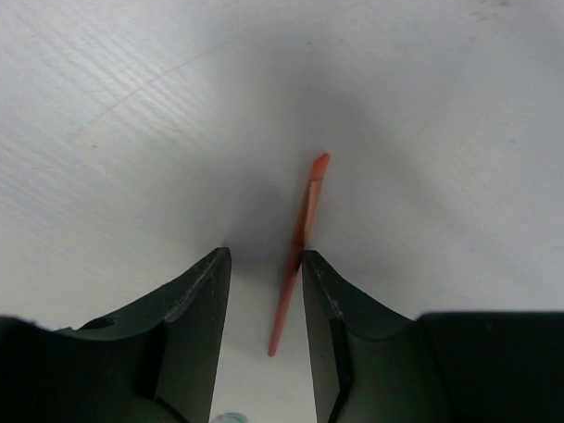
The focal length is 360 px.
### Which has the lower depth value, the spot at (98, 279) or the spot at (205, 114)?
the spot at (205, 114)

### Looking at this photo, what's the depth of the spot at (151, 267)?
approx. 14.9 centimetres

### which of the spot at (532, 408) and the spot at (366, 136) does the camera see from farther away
the spot at (366, 136)

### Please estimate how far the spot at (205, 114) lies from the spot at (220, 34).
approx. 2.5 centimetres

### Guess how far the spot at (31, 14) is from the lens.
approx. 10.5 centimetres

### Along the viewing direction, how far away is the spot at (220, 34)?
approx. 10.9 centimetres

